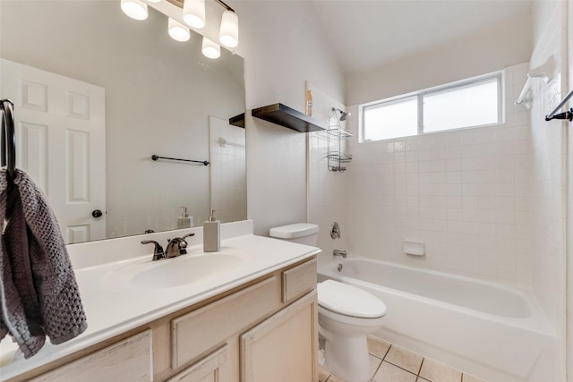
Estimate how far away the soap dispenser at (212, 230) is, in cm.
109.8
